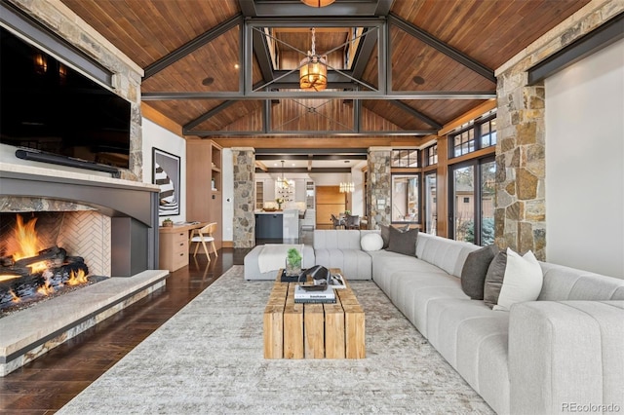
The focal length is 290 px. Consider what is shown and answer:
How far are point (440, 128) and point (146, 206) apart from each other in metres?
6.38

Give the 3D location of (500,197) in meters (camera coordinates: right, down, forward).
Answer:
(2.73, -0.15, 4.23)

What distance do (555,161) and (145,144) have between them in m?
6.31

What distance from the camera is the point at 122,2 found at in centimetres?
326

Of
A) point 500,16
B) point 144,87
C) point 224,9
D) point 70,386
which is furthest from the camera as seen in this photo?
point 144,87

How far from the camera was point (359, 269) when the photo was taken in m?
4.27

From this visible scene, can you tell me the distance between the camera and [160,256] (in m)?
5.04

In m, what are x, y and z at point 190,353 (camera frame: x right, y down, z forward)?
(-0.93, 1.11, 2.24)

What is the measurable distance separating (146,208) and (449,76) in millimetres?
5191

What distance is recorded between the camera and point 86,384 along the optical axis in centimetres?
187

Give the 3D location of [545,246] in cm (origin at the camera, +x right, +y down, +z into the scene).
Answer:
(296, 50, 371)

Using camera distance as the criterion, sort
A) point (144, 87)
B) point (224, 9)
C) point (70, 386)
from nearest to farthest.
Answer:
point (70, 386) < point (224, 9) < point (144, 87)

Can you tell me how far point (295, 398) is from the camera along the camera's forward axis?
1698mm

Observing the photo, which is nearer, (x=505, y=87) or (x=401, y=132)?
(x=505, y=87)

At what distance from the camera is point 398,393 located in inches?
69.1

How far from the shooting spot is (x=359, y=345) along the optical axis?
6.93ft

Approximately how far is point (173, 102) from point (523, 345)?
648 centimetres

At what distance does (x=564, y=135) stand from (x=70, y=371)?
522cm

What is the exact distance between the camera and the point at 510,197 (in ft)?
13.2

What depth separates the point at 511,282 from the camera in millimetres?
1939

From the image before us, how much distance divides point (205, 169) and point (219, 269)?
2964mm

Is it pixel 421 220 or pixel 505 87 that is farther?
pixel 421 220

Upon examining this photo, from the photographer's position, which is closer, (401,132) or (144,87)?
(144,87)
